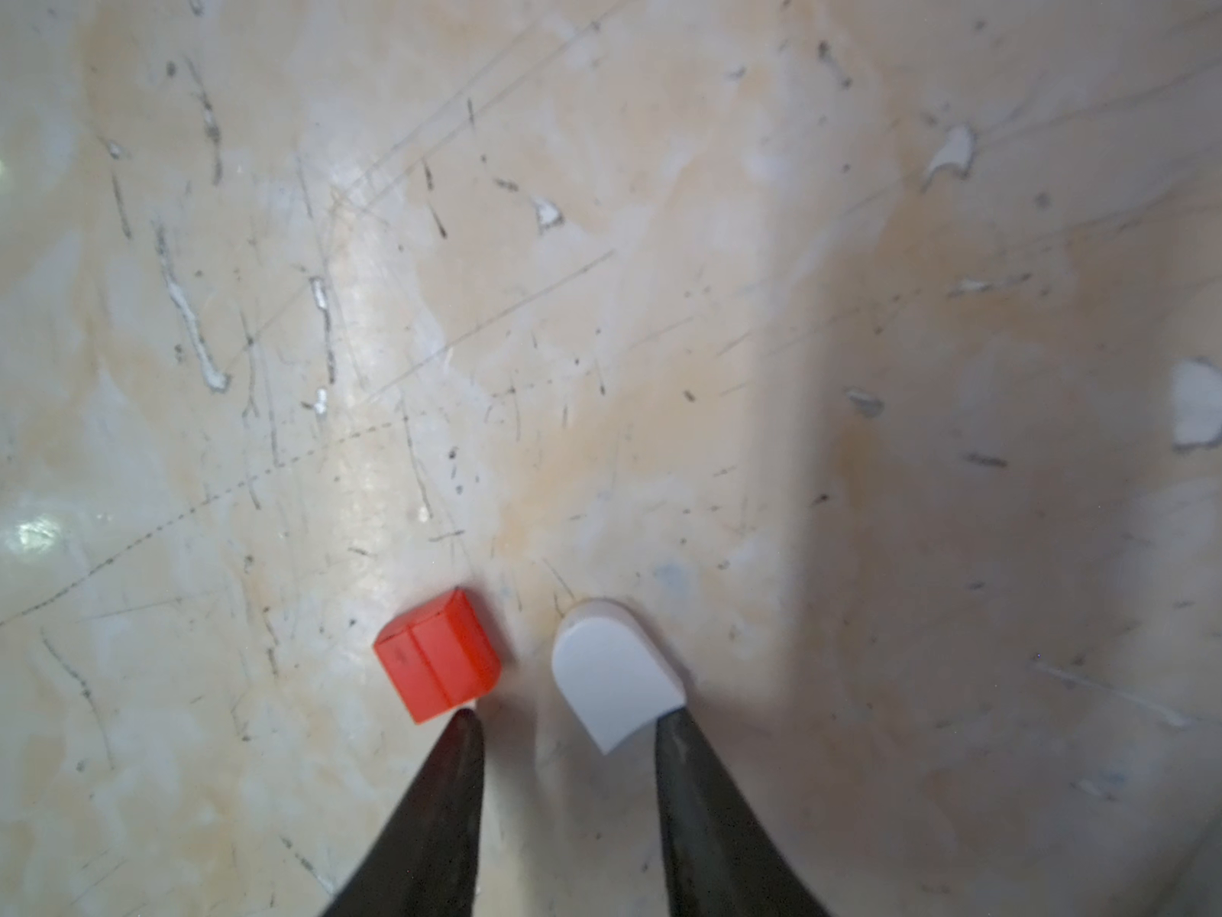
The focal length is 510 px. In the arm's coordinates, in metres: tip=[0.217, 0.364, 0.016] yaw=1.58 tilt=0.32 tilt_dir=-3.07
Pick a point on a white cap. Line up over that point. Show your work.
White cap: pixel (613, 669)
Where the gripper would land: (571, 726)
Offset right in the image: about 0.008 m
Offset up in the image: about 0.014 m
Image right, in the arm's axes = (cos(yaw), sin(yaw)) = (cos(1.58), sin(1.58)) = (-0.009, 1.000)
Image up, in the arm's axes = (-sin(yaw), cos(yaw)) = (-1.000, -0.009)
Move = offset right * image right + offset up * image up = 0.008 * (-0.009, 1.000) + 0.014 * (-1.000, -0.009) = (-0.014, 0.008) m
New position = tip + move = (0.217, 0.364) + (-0.014, 0.008) = (0.203, 0.372) m
Distance to move = sqrt((-0.014)^2 + 0.008^2) = 0.016 m
Lined up before the move (within 0.02 m)? 0.016 < 0.02, so yes
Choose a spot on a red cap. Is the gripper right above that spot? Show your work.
Red cap: pixel (436, 656)
Where the gripper would land: (571, 726)
Offset right in the image: about -0.023 m
Offset up in the image: about 0.017 m
Image right, in the arm's axes = (cos(yaw), sin(yaw)) = (cos(1.58), sin(1.58)) = (-0.009, 1.000)
Image up, in the arm's axes = (-sin(yaw), cos(yaw)) = (-1.000, -0.009)
Move = offset right * image right + offset up * image up = -0.023 * (-0.009, 1.000) + 0.017 * (-1.000, -0.009) = (-0.017, -0.023) m
New position = tip + move = (0.217, 0.364) + (-0.017, -0.023) = (0.200, 0.341) m
Distance to move = sqrt((-0.017)^2 + (-0.023)^2) = 0.029 m
Lined up (within 0.02 m)? 0.029 >= 0.02, so no
